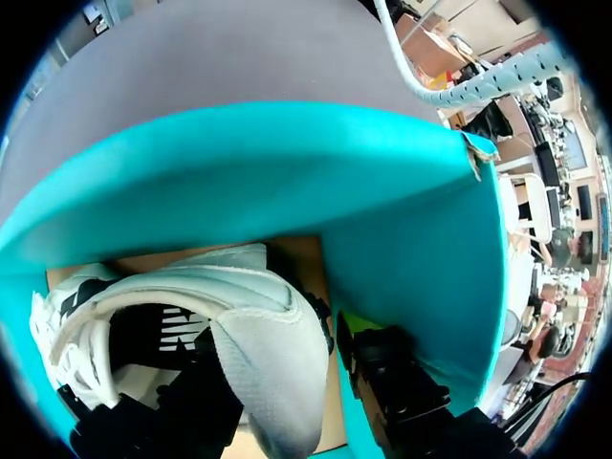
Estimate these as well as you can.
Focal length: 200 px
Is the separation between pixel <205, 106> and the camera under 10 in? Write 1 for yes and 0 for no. 1
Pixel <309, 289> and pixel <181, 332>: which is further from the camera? Pixel <309, 289>
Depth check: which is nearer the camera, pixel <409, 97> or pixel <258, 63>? Pixel <258, 63>
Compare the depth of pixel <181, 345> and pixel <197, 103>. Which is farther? Pixel <197, 103>
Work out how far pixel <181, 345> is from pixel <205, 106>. Approximately 7.9 in
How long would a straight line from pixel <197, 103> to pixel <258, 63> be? Approximately 3.4 in
